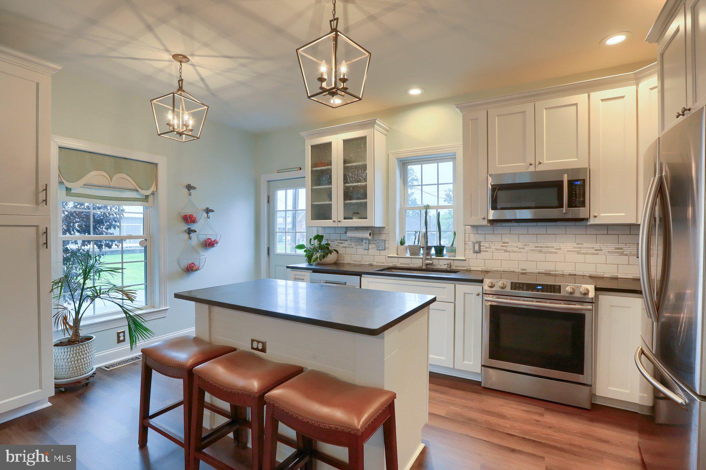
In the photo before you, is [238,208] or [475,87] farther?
[238,208]

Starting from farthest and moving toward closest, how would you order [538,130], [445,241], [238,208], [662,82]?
[238,208] → [445,241] → [538,130] → [662,82]

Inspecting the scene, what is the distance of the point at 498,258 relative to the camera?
3383 millimetres

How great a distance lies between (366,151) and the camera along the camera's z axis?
3785 millimetres

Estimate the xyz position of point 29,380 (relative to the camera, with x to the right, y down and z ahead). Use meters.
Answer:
(-2.28, 1.02, 2.44)

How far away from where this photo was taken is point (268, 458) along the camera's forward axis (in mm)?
1458

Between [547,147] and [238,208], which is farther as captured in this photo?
[238,208]

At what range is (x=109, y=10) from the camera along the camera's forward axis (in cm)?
222

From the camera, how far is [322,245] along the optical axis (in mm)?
4117

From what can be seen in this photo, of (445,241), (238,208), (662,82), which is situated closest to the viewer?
(662,82)

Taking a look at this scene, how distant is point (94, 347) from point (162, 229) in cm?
131

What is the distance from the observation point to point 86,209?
3.32 metres

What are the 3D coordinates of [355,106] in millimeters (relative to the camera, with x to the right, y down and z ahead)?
(29, -1474, 3959)

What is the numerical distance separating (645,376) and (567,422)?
3.05 ft

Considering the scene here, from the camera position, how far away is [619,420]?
239cm

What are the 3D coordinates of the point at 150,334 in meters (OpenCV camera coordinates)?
(-2.16, 1.06, 3.70)

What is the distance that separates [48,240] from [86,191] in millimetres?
917

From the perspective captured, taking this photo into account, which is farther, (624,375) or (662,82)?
(624,375)

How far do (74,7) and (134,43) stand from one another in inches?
16.7

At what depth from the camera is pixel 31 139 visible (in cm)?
244

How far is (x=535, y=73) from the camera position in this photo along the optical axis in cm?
310

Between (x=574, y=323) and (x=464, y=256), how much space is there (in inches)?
47.7

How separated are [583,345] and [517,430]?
82cm
